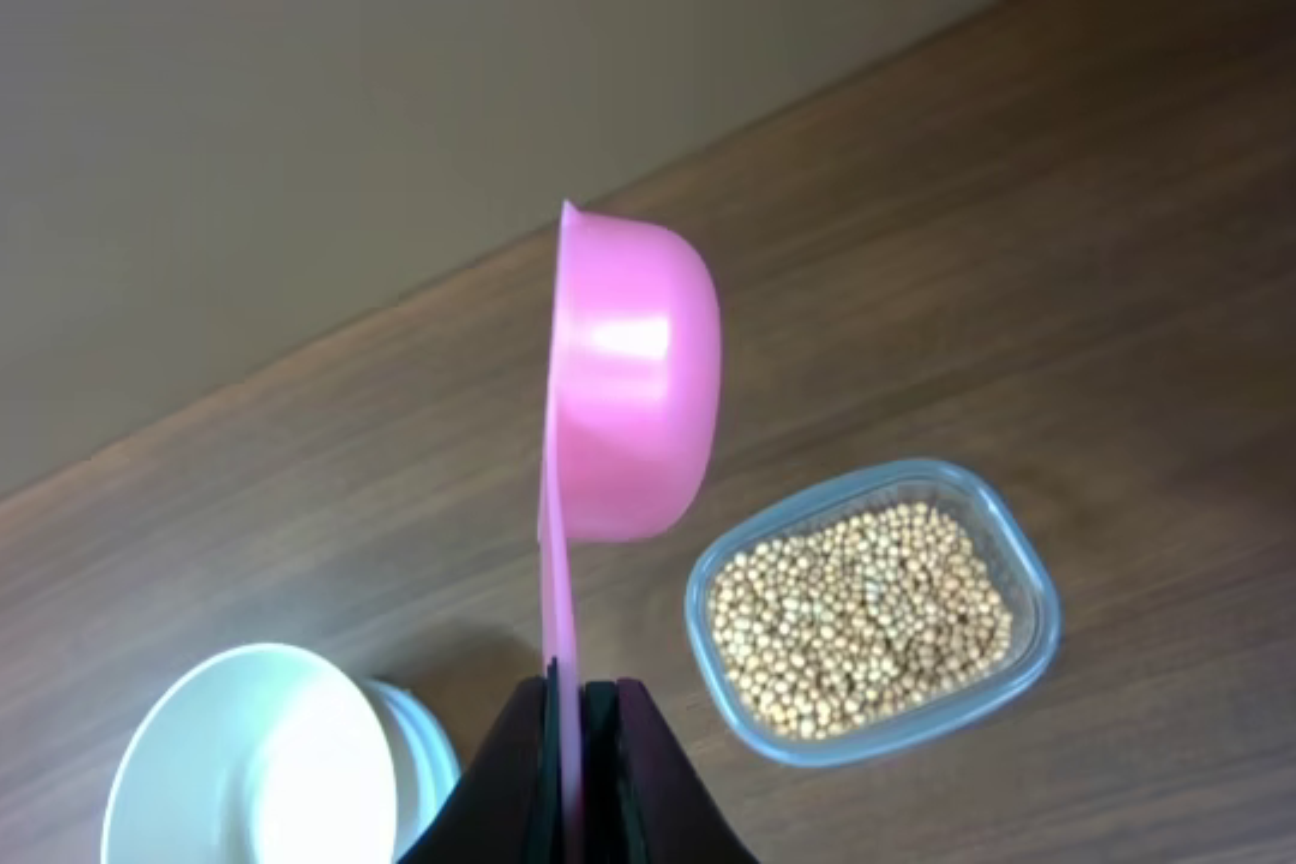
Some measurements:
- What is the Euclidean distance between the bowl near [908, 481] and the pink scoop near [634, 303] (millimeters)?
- That's roughly 299 millimeters.
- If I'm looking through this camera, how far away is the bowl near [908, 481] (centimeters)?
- It's 38.1 centimeters away.
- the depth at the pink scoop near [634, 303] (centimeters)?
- Looks like 12.8 centimeters.
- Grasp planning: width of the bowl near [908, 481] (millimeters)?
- Just about 160 millimeters.
